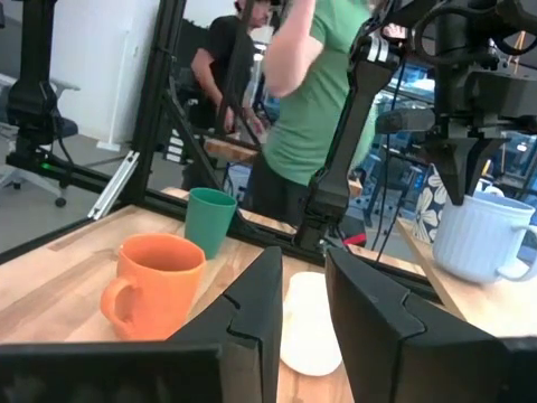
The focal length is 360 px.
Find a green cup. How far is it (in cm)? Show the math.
Position in the image: (206, 235)
Opposite edges: (186, 214), (228, 230)
Size in the image = sqrt((228 - 186)**2 + (230 - 214)**2) = 45 px
Physical size ~ 7.1 cm
Distance from the camera = focal length * physical size / size in the image = 360 * 7.1 / 45 = 56.8 cm
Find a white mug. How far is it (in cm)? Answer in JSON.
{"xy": [484, 225], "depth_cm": 36.7}
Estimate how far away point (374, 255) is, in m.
0.819
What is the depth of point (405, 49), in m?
0.590
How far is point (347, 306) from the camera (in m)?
0.089
